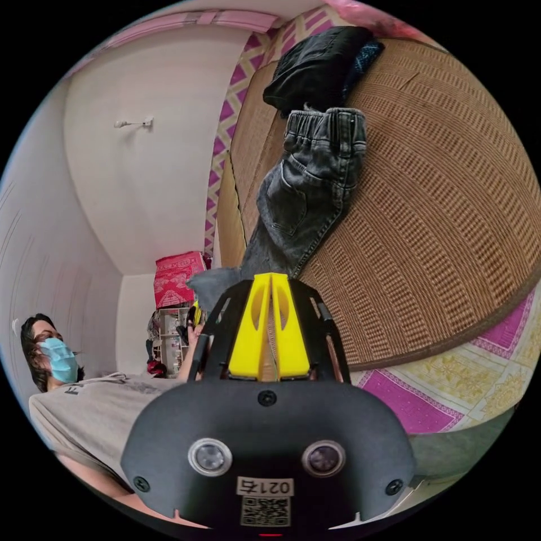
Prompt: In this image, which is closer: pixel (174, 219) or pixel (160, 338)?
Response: pixel (174, 219)

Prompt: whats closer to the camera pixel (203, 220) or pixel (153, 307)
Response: pixel (203, 220)

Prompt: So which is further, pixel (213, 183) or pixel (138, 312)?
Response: pixel (138, 312)

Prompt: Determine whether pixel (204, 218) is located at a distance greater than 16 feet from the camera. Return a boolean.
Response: false

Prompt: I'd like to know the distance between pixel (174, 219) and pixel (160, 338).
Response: approx. 7.2 feet

